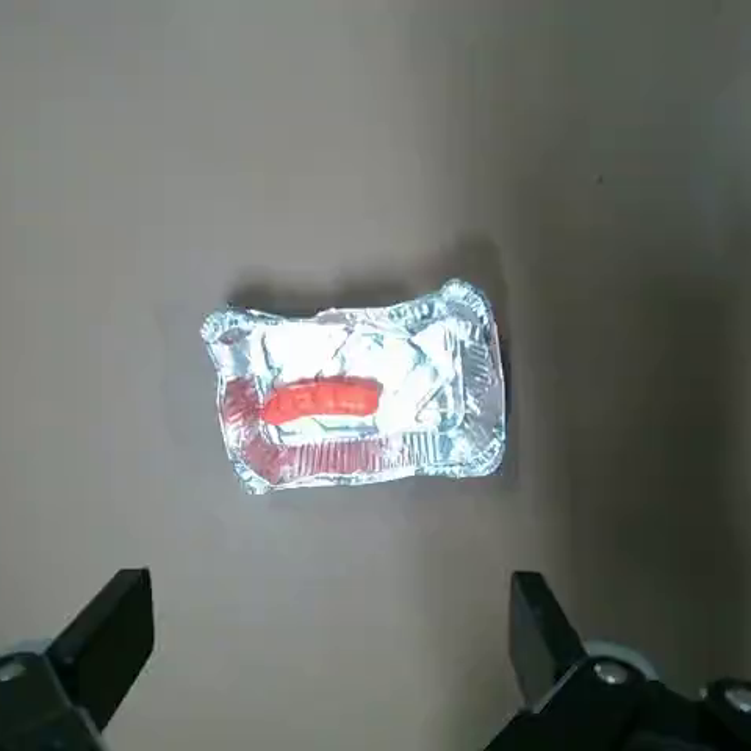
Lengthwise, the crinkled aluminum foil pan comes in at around 22.5 cm.
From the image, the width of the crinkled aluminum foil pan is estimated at 14.1 cm.
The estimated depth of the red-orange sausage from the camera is 51.0 cm.
